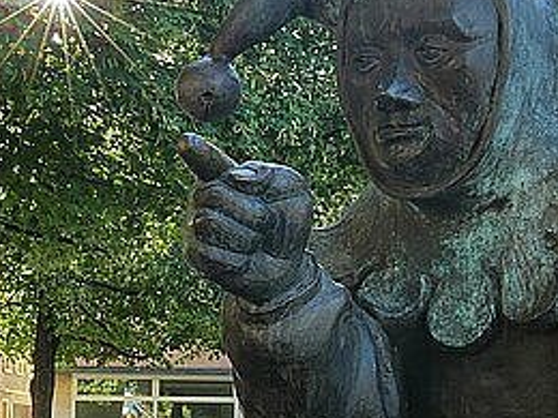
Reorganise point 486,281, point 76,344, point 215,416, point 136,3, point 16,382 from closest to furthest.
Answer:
point 486,281 → point 136,3 → point 76,344 → point 215,416 → point 16,382

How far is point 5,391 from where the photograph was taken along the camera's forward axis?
56612 mm

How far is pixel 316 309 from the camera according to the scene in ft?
6.21

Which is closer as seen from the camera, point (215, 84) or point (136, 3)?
point (215, 84)

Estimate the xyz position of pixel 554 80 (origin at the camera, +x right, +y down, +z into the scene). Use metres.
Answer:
(0.45, -0.21, 2.18)

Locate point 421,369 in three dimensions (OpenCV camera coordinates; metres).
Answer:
(0.23, 0.26, 2.18)

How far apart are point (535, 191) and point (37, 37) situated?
8445 millimetres

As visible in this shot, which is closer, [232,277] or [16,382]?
[232,277]

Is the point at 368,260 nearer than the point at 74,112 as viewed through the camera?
Yes

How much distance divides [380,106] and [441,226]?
23 cm

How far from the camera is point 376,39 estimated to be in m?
2.11

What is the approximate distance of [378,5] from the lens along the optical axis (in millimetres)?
2105

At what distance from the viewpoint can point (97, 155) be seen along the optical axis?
1166cm

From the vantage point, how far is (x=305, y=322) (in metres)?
1.88

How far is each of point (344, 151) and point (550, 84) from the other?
33.0ft

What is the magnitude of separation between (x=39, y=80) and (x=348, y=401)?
28.7ft

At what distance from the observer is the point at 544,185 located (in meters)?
2.05

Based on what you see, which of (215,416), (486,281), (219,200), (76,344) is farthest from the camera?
(215,416)

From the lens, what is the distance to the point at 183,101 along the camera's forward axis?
221 centimetres

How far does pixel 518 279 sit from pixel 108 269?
596 inches

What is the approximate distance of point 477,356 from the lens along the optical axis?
211cm

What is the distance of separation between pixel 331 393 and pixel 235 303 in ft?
0.73

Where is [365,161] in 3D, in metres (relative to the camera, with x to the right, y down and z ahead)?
(0.14, -0.08, 2.18)
